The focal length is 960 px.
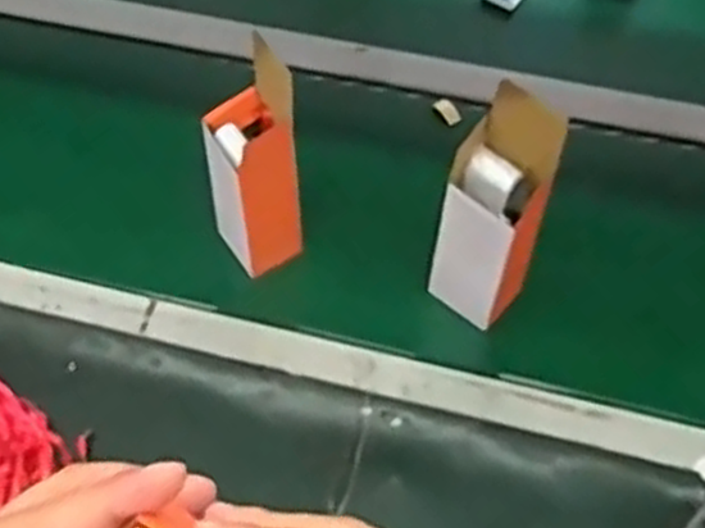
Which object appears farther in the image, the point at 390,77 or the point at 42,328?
the point at 390,77

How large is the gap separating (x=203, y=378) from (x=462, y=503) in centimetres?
23.7

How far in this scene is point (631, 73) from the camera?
117.3cm

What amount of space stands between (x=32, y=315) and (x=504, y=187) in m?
0.432

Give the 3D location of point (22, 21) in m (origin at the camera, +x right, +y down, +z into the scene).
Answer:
(-0.385, -0.283, 1.082)

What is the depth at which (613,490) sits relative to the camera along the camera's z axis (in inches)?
30.97

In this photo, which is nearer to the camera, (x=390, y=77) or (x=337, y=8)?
(x=390, y=77)

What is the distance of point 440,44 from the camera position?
1104 mm

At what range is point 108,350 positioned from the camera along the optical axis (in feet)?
2.730

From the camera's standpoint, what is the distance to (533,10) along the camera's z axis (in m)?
1.076

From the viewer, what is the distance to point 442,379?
84.9 centimetres

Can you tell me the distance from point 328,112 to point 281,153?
221 millimetres

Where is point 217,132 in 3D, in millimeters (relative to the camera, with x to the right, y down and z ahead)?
(-109, -106, 766)

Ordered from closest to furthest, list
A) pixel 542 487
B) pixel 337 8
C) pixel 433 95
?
pixel 542 487
pixel 433 95
pixel 337 8

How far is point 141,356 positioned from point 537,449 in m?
0.341

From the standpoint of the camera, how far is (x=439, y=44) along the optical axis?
43.46 inches

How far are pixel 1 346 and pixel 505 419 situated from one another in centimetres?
44.3

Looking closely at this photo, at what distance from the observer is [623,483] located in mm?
788

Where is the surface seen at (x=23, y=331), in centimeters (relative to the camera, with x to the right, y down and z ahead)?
(-29.5, 6.0, 85.2)

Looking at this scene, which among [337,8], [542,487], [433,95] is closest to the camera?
[542,487]

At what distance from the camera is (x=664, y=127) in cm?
96.8

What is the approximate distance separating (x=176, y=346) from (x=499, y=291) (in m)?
0.287
